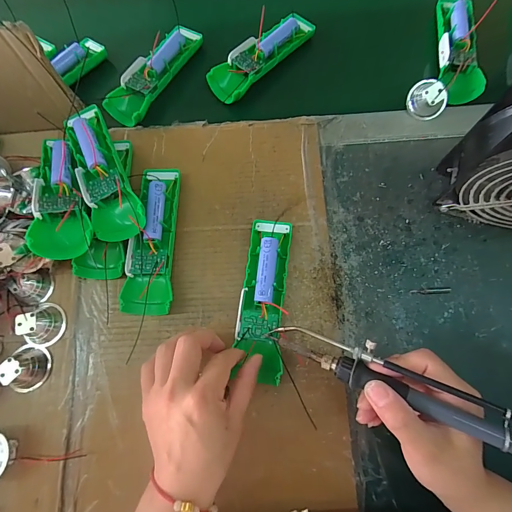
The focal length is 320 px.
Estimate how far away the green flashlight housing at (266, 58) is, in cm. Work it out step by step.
Edges: (214, 95), (302, 18)
True size ≈ 14.9 cm
Size in pixels = √((302 − 214)² + (95 − 18)²) = 117 px
Distance from the camera = focal length × true size / size in pixels = 320 × 14.9 / 117 = 40.8 cm
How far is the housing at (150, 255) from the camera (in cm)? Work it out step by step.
Edges: (154, 169), (144, 315)
True size ≈ 15.4 cm
Size in pixels = √((154 − 144)² + (315 − 169)²) = 146 px
Distance from the camera = focal length × true size / size in pixels = 320 × 15.4 / 146 = 33.8 cm
